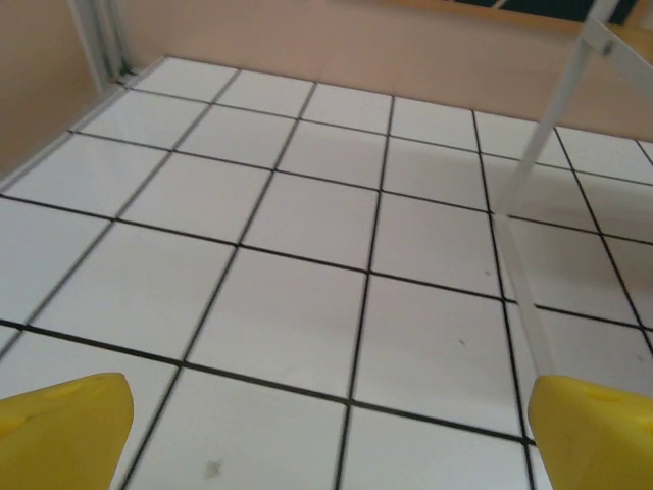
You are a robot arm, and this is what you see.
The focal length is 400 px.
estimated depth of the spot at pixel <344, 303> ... 0.276 meters
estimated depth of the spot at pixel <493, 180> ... 0.397 meters
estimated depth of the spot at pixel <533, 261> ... 0.323 meters
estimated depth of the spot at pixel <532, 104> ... 0.485 meters
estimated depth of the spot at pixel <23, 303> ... 0.251 meters
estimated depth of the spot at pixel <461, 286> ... 0.298 meters
